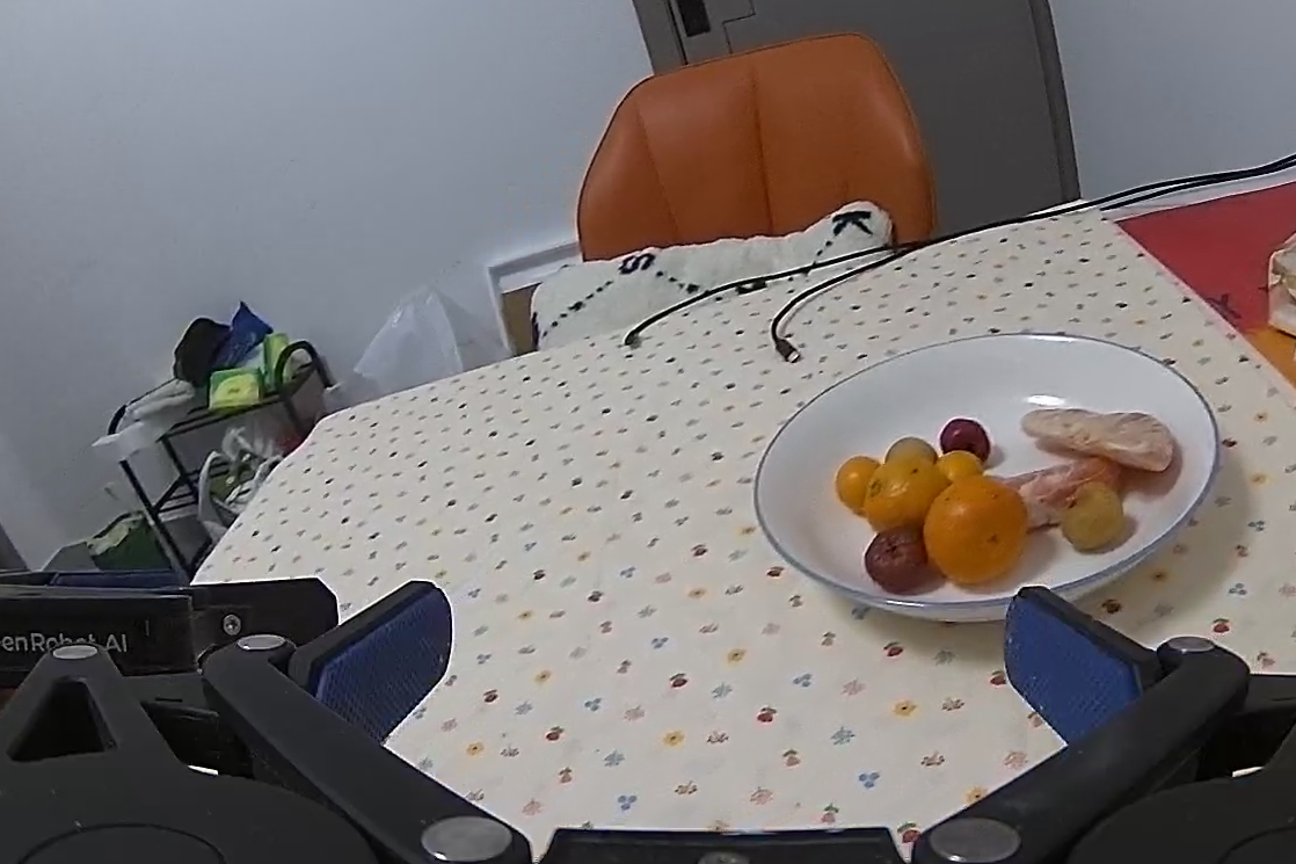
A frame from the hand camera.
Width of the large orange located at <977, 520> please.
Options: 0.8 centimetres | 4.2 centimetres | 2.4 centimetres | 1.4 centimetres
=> 4.2 centimetres
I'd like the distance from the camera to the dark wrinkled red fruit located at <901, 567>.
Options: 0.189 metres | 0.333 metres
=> 0.333 metres
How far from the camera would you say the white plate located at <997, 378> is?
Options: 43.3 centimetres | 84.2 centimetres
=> 43.3 centimetres
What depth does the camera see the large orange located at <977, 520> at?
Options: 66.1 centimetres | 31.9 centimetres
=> 31.9 centimetres
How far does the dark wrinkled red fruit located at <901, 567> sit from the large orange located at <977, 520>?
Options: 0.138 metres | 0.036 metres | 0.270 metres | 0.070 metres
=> 0.036 metres
